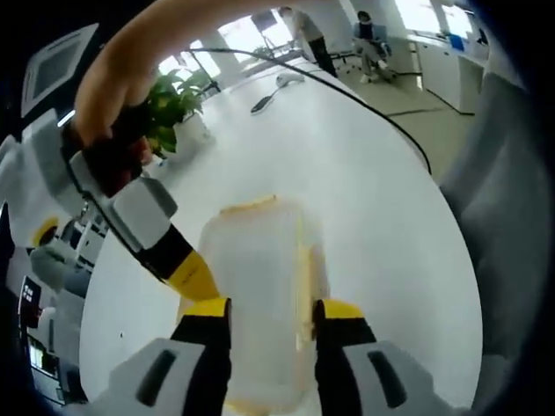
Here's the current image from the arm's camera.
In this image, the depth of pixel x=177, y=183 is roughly 49.5 cm.
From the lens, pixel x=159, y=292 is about 26.3 cm away.
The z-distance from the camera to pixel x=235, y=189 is 33.8 cm.
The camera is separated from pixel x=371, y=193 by 21.4 cm.
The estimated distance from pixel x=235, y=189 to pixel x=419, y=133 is 171.5 cm.
